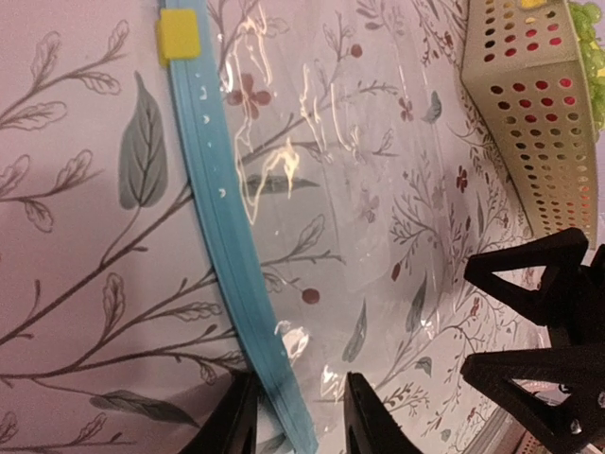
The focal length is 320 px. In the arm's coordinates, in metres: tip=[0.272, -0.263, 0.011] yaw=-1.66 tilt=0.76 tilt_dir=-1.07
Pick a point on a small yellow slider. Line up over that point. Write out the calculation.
Small yellow slider: at (177, 36)
Going straight down, the gripper lands at: (282, 374)
Gap right in the image ≈ -0.035 m
Gap up in the image ≈ 0.104 m
Image right, in the arm's axes = (cos(yaw), sin(yaw)) = (cos(-1.66), sin(-1.66)) = (-0.089, -0.996)
Image up, in the arm's axes = (-sin(yaw), cos(yaw)) = (0.996, -0.089)
Move = gap right · image right + gap up · image up = -0.035 · (-0.089, -0.996) + 0.104 · (0.996, -0.089) = (0.107, 0.026) m
Goal = tip + move = (0.272, -0.263) + (0.107, 0.026) = (0.379, -0.237) m
Distance to move = √(0.107² + 0.026²) = 0.110 m
Lined up before moving (within 0.02 m)? 0.110 ≥ 0.02, so no
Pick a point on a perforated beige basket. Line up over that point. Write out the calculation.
Perforated beige basket: at (529, 132)
Going straight down, the gripper lands at: (282, 374)
Gap right in the image ≈ 0.187 m
Gap up in the image ≈ 0.110 m
Image right, in the arm's axes = (cos(yaw), sin(yaw)) = (cos(-1.66), sin(-1.66)) = (-0.089, -0.996)
Image up, in the arm's axes = (-sin(yaw), cos(yaw)) = (0.996, -0.089)
Move = gap right · image right + gap up · image up = 0.187 · (-0.089, -0.996) + 0.110 · (0.996, -0.089) = (0.093, -0.196) m
Goal = tip + move = (0.272, -0.263) + (0.093, -0.196) = (0.365, -0.459) m
Distance to move = √(0.093² + (-0.196)²) = 0.217 m
Lined up before moving (within 0.02 m)? 0.217 ≥ 0.02, so no
